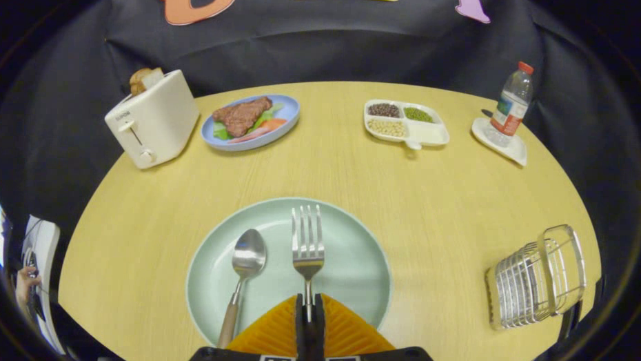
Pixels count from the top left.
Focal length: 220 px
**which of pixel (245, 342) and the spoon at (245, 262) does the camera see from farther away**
spoon at (245, 262)

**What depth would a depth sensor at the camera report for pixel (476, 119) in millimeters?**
417

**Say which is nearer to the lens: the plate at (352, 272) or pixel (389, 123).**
plate at (352, 272)

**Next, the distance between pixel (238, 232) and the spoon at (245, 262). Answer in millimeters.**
44

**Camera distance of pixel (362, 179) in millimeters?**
310

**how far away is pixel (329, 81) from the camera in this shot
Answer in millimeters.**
731

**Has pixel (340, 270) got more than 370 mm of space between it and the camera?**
Nope.

